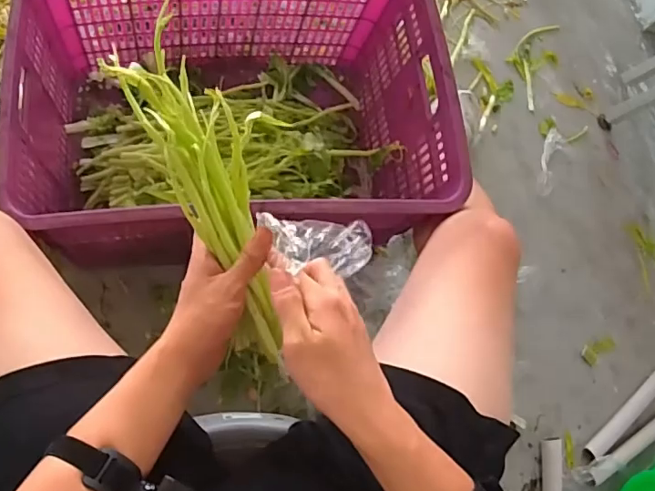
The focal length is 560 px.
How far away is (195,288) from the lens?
18.08 inches

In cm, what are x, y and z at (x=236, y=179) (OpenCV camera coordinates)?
(-8.1, -6.1, 50.3)

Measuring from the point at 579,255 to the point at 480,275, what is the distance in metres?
0.736

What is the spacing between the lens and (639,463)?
1.093 m

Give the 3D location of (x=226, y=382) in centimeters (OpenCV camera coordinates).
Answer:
(-17.3, 23.8, 94.1)

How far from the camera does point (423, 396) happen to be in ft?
1.678

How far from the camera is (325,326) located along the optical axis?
0.410 meters

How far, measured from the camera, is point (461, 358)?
0.531 meters

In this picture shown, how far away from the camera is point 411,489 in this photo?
0.384 m

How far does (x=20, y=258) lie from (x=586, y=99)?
4.462 ft

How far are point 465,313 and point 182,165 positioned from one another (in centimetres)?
31.6

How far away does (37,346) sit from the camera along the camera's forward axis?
17.34 inches

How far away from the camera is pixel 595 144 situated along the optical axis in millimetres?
1294

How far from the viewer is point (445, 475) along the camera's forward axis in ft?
1.270

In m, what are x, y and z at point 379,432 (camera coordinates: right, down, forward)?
(0.039, 0.133, 0.386)

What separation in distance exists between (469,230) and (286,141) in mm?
359
